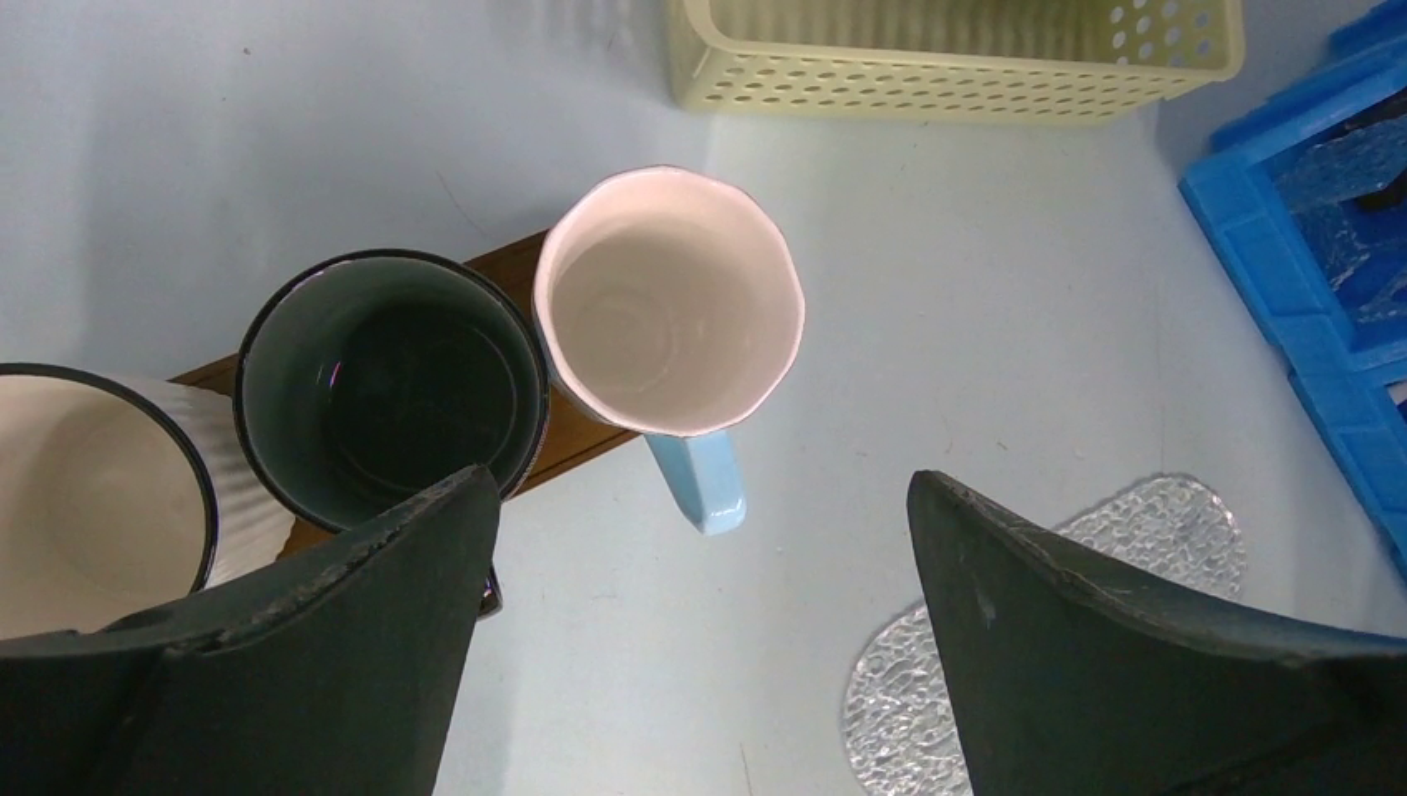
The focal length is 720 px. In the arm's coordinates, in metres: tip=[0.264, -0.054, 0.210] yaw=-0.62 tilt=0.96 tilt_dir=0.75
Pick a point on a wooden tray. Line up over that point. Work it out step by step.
Wooden tray: at (578, 438)
Going straight down, the gripper lands at: (591, 463)
Offset right in the picture: about -0.009 m
Offset up in the picture: about 0.012 m
Picture right, in the arm's axes = (cos(yaw), sin(yaw)) = (cos(-0.62), sin(-0.62)) = (0.814, -0.581)
Picture up, in the arm's axes = (-sin(yaw), cos(yaw)) = (0.581, 0.814)
Move = offset right * picture right + offset up * picture up = -0.009 * (0.814, -0.581) + 0.012 * (0.581, 0.814) = (0.000, 0.015) m
New position = tip + move = (0.264, -0.054) + (0.000, 0.015) = (0.264, -0.039) m
Distance to move = sqrt(0.000^2 + 0.015^2) = 0.015 m
Lined up already (within 0.02 m)? 0.015 < 0.02, so yes
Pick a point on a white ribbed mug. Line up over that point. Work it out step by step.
White ribbed mug: at (143, 518)
Going straight down, the gripper lands at: (591, 463)
Offset right in the picture: about -0.173 m
Offset up in the picture: about -0.018 m
Picture right, in the arm's axes = (cos(yaw), sin(yaw)) = (cos(-0.62), sin(-0.62)) = (0.814, -0.581)
Picture up, in the arm's axes = (-sin(yaw), cos(yaw)) = (0.581, 0.814)
Move = offset right * picture right + offset up * picture up = -0.173 * (0.814, -0.581) + (-0.018) * (0.581, 0.814) = (-0.151, 0.086) m
New position = tip + move = (0.264, -0.054) + (-0.151, 0.086) = (0.113, 0.032) m
Distance to move = sqrt((-0.151)^2 + 0.086^2) = 0.174 m
Lined up already (within 0.02 m)? 0.174 >= 0.02, so no
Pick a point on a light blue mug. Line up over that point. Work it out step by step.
Light blue mug: at (666, 289)
Going straight down, the gripper lands at: (591, 463)
Offset right in the picture: about 0.025 m
Offset up in the picture: about 0.075 m
Picture right, in the arm's axes = (cos(yaw), sin(yaw)) = (cos(-0.62), sin(-0.62)) = (0.814, -0.581)
Picture up, in the arm's axes = (-sin(yaw), cos(yaw)) = (0.581, 0.814)
Move = offset right * picture right + offset up * picture up = 0.025 * (0.814, -0.581) + 0.075 * (0.581, 0.814) = (0.064, 0.047) m
New position = tip + move = (0.264, -0.054) + (0.064, 0.047) = (0.328, -0.007) m
Distance to move = sqrt(0.064^2 + 0.047^2) = 0.079 m
Lined up already (within 0.02 m)? 0.079 >= 0.02, so no
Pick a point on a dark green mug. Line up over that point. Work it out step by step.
Dark green mug: at (394, 364)
Going straight down, the gripper lands at: (591, 463)
Offset right in the picture: about -0.083 m
Offset up in the picture: about 0.043 m
Picture right, in the arm's axes = (cos(yaw), sin(yaw)) = (cos(-0.62), sin(-0.62)) = (0.814, -0.581)
Picture up, in the arm's axes = (-sin(yaw), cos(yaw)) = (0.581, 0.814)
Move = offset right * picture right + offset up * picture up = -0.083 * (0.814, -0.581) + 0.043 * (0.581, 0.814) = (-0.043, 0.083) m
New position = tip + move = (0.264, -0.054) + (-0.043, 0.083) = (0.221, 0.029) m
Distance to move = sqrt((-0.043)^2 + 0.083^2) = 0.093 m
Lined up already (within 0.02 m)? 0.093 >= 0.02, so no
